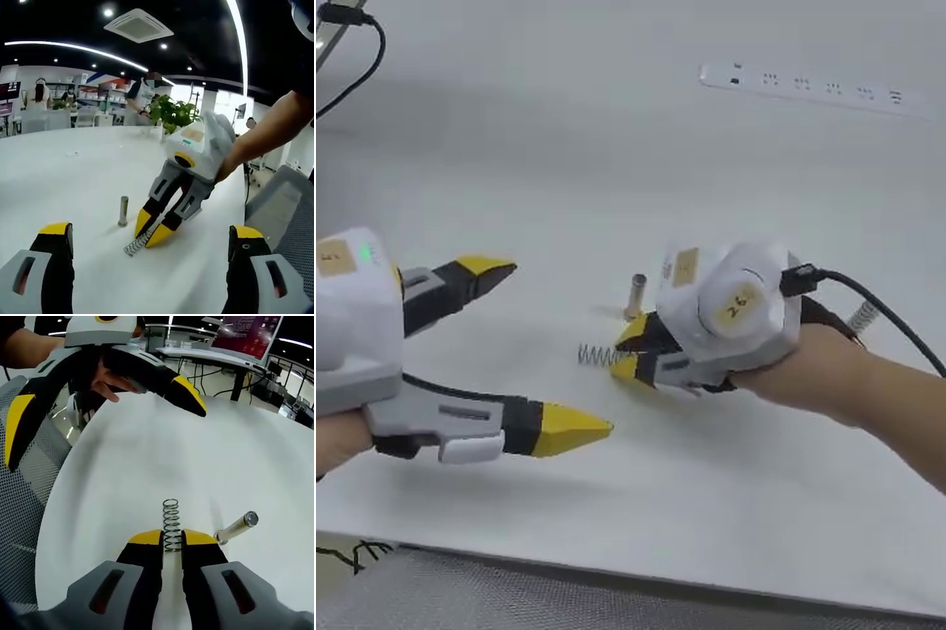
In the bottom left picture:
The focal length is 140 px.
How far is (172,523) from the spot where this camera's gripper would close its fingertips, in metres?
0.01

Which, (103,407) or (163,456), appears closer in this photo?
(163,456)

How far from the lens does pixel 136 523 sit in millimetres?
131

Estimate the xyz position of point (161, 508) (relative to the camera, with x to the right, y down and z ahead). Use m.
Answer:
(0.004, 0.037, 0.142)

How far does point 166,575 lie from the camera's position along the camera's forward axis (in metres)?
0.10

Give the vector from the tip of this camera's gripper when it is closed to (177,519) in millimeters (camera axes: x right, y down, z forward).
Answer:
(6, -12, 8)

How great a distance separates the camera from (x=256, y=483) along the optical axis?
160 millimetres

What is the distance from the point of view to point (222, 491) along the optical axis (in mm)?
155

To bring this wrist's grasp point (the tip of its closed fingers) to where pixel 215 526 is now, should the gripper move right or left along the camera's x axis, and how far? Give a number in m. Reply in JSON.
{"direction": "right", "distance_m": 0.046}

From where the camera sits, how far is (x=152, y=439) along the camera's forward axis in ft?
0.71

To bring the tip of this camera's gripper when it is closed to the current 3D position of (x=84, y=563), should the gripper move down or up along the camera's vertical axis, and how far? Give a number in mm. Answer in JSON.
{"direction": "down", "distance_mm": 29}

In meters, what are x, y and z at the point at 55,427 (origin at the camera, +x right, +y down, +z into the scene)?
(-0.177, -0.076, 0.182)

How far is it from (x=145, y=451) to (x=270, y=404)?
515.2 cm

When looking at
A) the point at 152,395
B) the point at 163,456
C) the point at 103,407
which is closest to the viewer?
the point at 163,456

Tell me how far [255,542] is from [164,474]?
0.451 feet

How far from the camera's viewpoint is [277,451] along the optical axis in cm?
21.1

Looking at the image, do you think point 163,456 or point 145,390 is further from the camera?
point 163,456

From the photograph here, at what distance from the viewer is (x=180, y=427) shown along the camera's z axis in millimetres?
240

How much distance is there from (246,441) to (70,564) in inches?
12.90

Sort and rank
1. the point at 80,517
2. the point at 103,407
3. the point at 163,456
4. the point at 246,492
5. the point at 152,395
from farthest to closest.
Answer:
the point at 152,395, the point at 103,407, the point at 163,456, the point at 246,492, the point at 80,517

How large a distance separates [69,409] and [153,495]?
0.98 metres

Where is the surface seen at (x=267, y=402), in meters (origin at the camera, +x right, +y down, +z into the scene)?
(3.585, -2.333, 3.050)

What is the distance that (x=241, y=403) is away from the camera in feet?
1.22

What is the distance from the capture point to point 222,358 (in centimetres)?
19.4

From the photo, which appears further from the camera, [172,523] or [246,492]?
[246,492]

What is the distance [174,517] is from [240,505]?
0.08 m

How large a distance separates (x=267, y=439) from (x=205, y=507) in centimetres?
24.6
